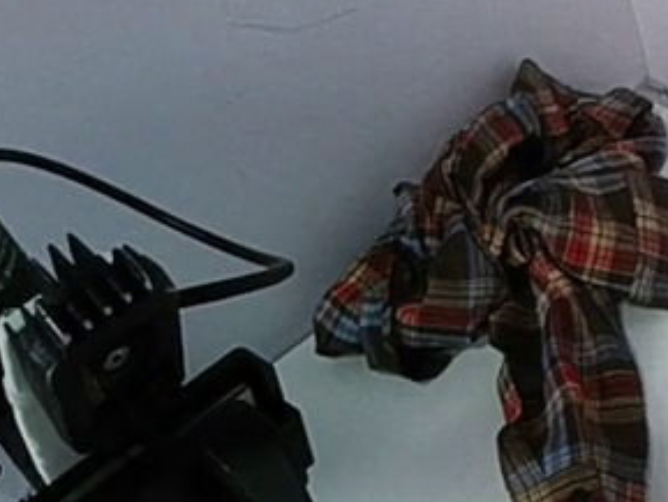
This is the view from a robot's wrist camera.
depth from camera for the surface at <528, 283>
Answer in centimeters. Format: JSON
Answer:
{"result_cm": 66.0}
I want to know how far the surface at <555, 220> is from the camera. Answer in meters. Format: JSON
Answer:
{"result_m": 0.626}
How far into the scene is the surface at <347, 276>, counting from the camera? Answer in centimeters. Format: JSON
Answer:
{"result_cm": 74.2}
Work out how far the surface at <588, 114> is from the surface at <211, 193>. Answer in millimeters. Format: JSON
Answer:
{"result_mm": 384}
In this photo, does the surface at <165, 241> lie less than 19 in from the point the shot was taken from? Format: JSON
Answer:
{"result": false}
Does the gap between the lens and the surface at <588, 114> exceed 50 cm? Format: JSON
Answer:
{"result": true}
